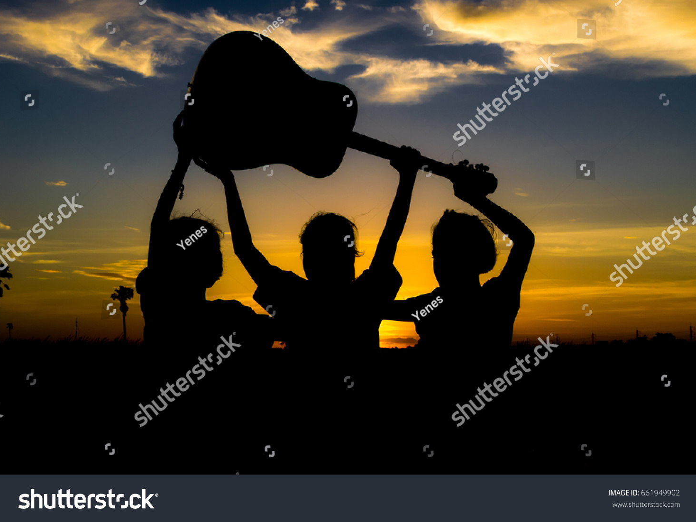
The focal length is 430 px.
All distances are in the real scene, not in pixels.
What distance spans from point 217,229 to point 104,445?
1.41 metres

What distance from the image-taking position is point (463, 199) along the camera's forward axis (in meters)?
2.40

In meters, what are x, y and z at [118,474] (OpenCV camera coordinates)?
(-1.23, 1.15, 2.35)

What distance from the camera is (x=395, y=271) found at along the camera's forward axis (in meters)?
2.12

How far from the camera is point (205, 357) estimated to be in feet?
7.25

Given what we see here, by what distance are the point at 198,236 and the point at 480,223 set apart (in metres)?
1.63

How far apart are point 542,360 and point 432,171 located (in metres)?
1.77

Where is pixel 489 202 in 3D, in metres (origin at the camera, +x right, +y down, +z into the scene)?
(0.77, -0.32, 2.35)

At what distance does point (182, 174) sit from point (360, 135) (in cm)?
95

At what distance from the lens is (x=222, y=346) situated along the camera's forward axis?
7.37 ft

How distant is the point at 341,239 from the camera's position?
228 cm

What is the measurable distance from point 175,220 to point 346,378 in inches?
51.7

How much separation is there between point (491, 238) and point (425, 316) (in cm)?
65

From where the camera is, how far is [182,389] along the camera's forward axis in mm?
2207

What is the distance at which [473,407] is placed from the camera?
228cm

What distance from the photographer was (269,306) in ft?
7.56

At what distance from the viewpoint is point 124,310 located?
57699mm

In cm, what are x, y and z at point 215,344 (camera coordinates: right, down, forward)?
(-68, 43, 224)
